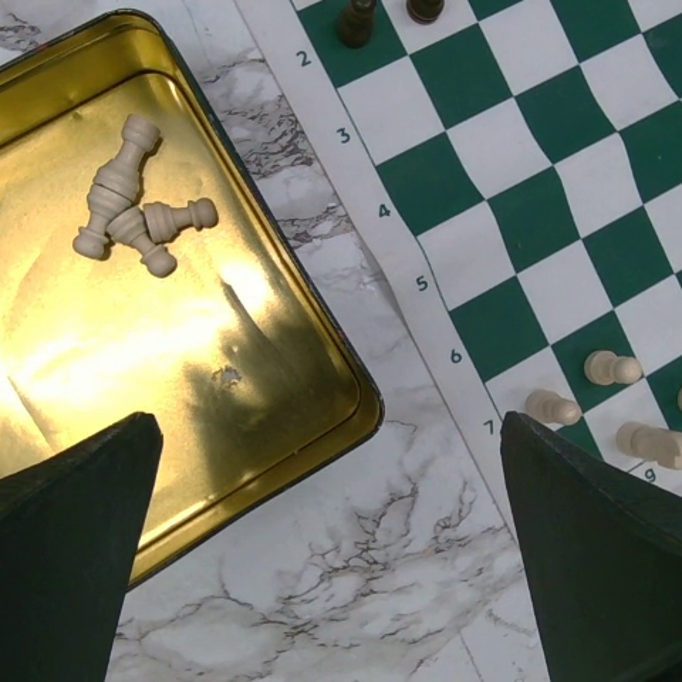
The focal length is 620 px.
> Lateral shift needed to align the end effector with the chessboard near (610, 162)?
Relative to the jaws, the side-to-side position of the chessboard near (610, 162) is 12.8 centimeters to the right.
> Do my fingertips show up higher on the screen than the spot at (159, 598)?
Yes.
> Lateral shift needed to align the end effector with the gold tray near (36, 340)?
Relative to the jaws, the side-to-side position of the gold tray near (36, 340) is 12.3 centimeters to the left.
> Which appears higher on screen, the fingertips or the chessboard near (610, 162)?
The chessboard near (610, 162) is higher in the picture.
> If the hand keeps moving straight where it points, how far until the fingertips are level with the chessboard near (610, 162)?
In the pointing direction, the distance still to close between the jaws and the chessboard near (610, 162) is 17.1 centimeters.
